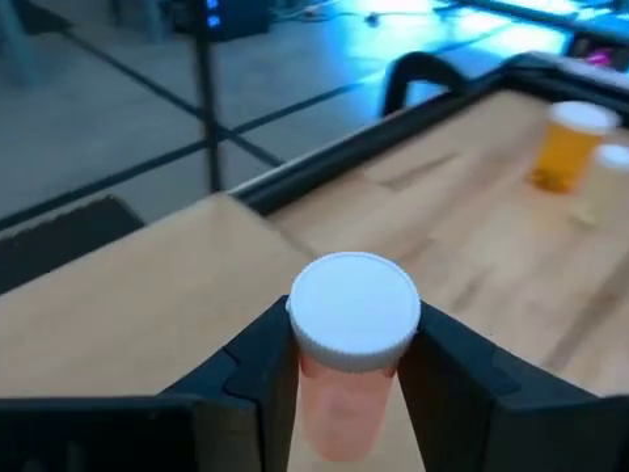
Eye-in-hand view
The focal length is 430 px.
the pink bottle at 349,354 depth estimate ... 8 centimetres
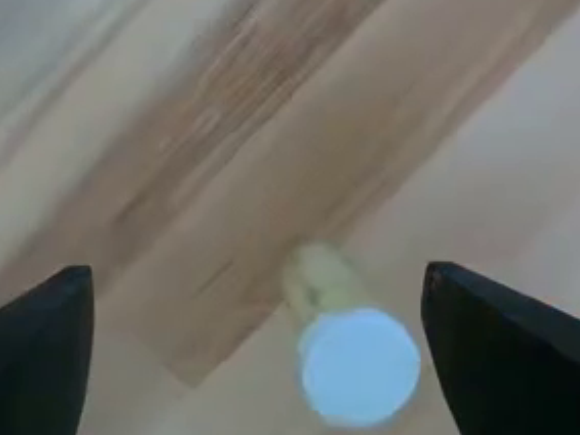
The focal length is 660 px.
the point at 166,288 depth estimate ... 20 centimetres
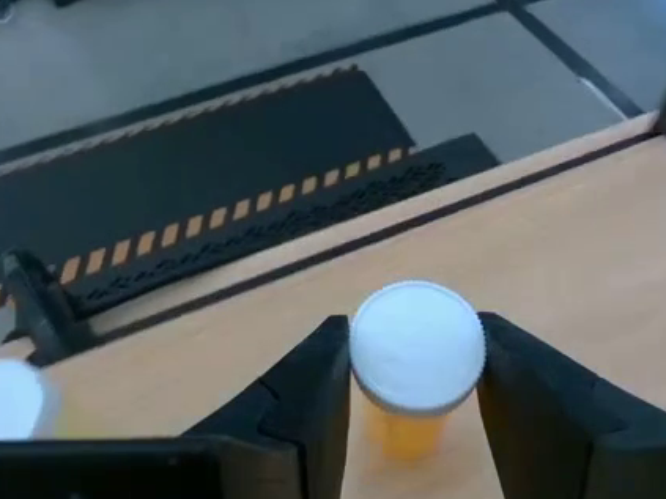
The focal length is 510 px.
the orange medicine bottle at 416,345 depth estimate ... 10 centimetres
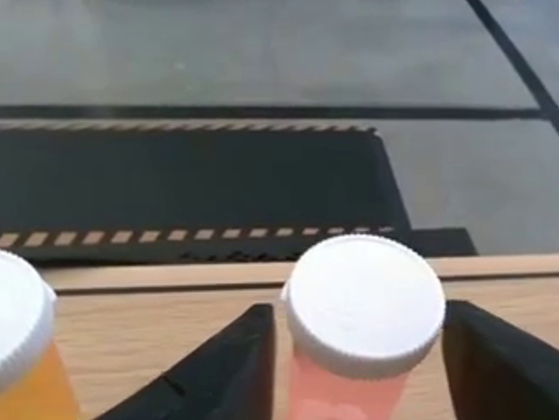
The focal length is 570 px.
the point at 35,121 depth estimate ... 175 centimetres
